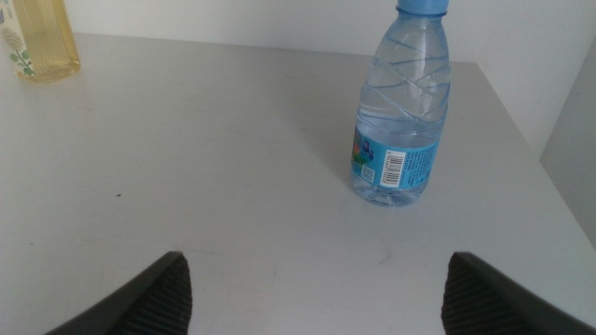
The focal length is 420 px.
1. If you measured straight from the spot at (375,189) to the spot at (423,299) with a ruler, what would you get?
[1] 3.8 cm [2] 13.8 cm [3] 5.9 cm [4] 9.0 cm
[4]
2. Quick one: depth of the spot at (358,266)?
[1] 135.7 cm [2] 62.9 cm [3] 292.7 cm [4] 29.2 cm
[4]
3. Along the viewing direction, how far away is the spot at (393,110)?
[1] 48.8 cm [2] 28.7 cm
[2]
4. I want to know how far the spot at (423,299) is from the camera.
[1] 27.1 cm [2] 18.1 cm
[1]
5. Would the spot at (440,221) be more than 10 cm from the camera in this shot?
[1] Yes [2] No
[1]
